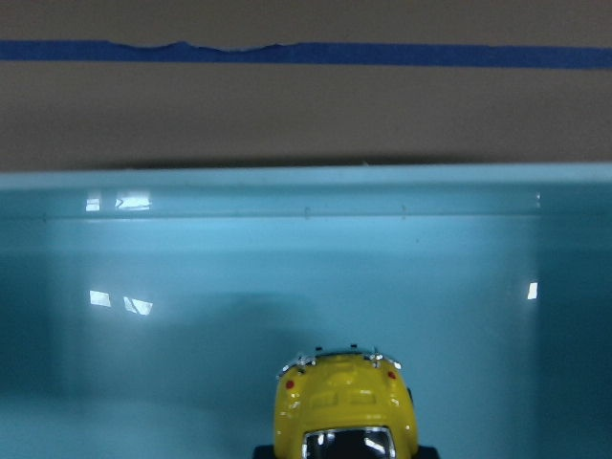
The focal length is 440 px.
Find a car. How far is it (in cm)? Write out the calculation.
Pixel: (345, 405)
Edge pixels: (275, 401), (411, 401)
Apparent size = 411 - 275 = 136 px
Real size: about 4.2 cm
Distance = focal length * real size / apparent size = 440 * 4.2 / 136 = 13.6 cm
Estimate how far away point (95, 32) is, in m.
0.215
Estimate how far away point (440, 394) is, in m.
0.204
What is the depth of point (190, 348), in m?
0.212
